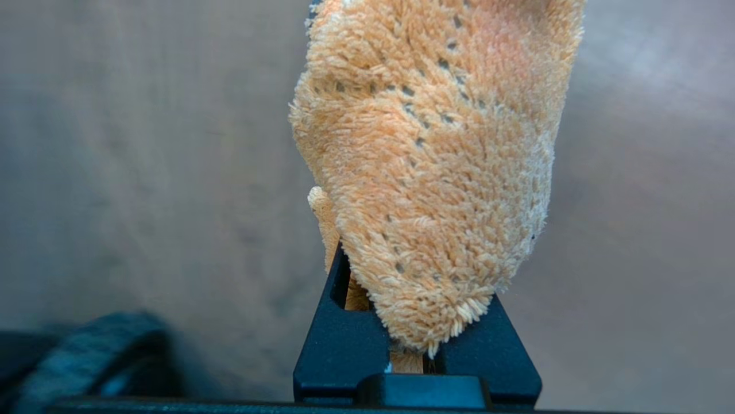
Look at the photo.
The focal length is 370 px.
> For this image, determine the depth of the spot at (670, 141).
Roughly 207 mm.
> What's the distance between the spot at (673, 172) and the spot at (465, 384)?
Approximately 224 mm.
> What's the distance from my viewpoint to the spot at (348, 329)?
79 mm.
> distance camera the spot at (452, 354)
Somewhere near 75 mm.
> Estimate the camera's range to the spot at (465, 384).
The depth is 65 mm.
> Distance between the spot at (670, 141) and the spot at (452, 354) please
Roughly 214 mm in a straight line.
